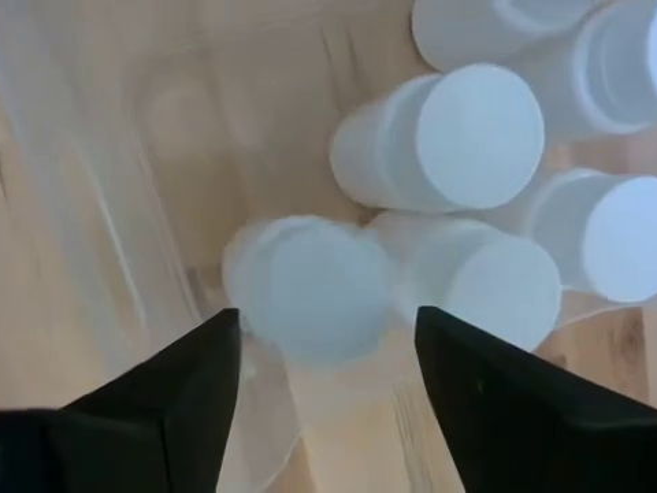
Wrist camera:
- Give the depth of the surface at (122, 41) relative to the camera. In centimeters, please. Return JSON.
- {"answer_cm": 15.8}
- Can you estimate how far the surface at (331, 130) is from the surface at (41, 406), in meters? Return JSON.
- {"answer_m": 0.162}
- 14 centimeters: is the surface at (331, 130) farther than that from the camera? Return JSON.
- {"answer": true}
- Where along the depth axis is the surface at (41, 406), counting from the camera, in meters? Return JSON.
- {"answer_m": 0.168}
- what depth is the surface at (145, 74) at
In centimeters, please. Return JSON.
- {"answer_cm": 16.1}
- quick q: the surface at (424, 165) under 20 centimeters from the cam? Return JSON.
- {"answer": true}
